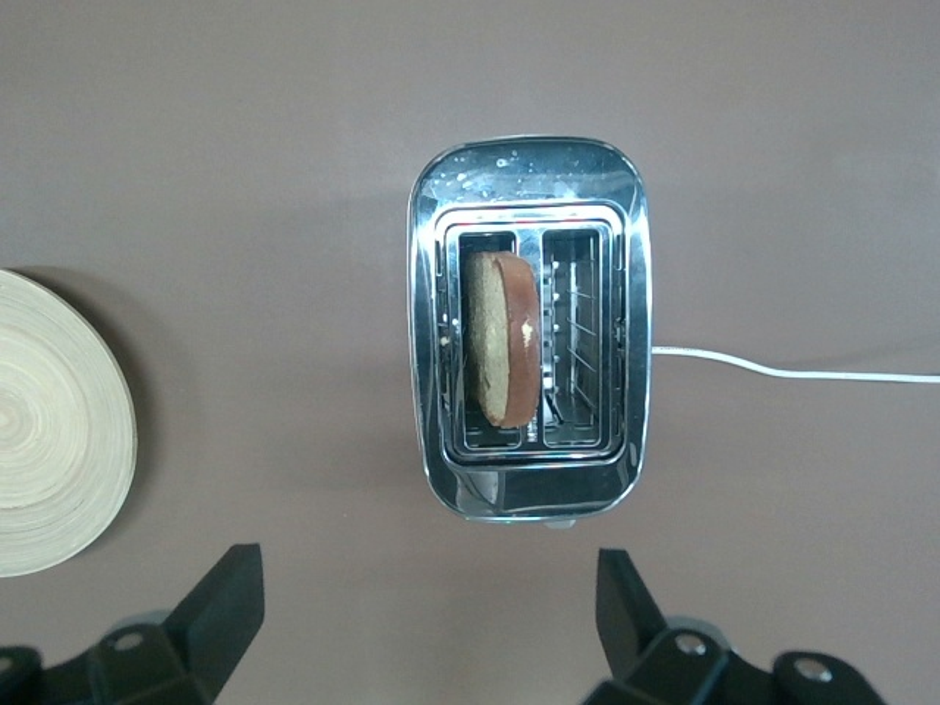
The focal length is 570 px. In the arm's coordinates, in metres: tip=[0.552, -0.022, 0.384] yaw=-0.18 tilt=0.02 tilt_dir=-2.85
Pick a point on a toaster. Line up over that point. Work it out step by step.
Toaster: at (535, 486)
Where the gripper would land: (460, 406)
Gap right in the picture ≈ 0.049 m
Gap up in the picture ≈ -0.055 m
Picture right, in the arm's axes = (cos(yaw), sin(yaw)) = (cos(-0.18), sin(-0.18)) = (0.984, -0.179)
Picture up, in the arm's axes = (-sin(yaw), cos(yaw)) = (0.179, 0.984)
Move = gap right × picture right + gap up × picture up = 0.049 × (0.984, -0.179) + (-0.055) × (0.179, 0.984) = (0.038, -0.063) m
New position = tip + move = (0.552, -0.022) + (0.038, -0.063) = (0.590, -0.085) m
Length of the move = √(0.038² + (-0.063)²) = 0.074 m
Lined up to begin with (within 0.02 m)? 0.074 ≥ 0.02, so no
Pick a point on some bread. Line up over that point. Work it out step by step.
Bread: at (503, 338)
Where the gripper would land: (460, 406)
Gap right in the picture ≈ 0.027 m
Gap up in the picture ≈ 0.048 m
Picture right, in the arm's axes = (cos(yaw), sin(yaw)) = (cos(-0.18), sin(-0.18)) = (0.984, -0.179)
Picture up, in the arm's axes = (-sin(yaw), cos(yaw)) = (0.179, 0.984)
Move = gap right × picture right + gap up × picture up = 0.027 × (0.984, -0.179) + 0.048 × (0.179, 0.984) = (0.035, 0.042) m
New position = tip + move = (0.552, -0.022) + (0.035, 0.042) = (0.587, 0.020) m
Length of the move = √(0.035² + 0.042²) = 0.055 m
Lined up to begin with (within 0.02 m)? 0.055 ≥ 0.02, so no
